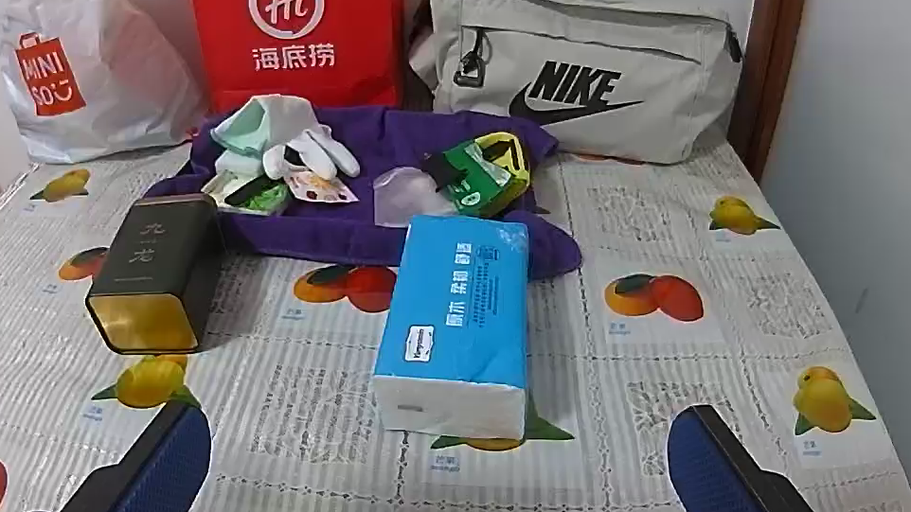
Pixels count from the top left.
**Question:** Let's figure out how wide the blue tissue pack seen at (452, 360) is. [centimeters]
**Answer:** Something like 8.4 centimeters.

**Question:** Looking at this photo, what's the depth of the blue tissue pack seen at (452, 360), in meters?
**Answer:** I'd estimate 0.329 meters.

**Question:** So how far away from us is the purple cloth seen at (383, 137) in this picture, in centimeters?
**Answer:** It's roughly 60.6 centimeters from the lens.

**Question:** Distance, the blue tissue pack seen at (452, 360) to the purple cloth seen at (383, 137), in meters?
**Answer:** roughly 0.336 meters

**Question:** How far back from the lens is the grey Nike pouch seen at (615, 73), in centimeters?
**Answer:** Looks like 57.5 centimeters.

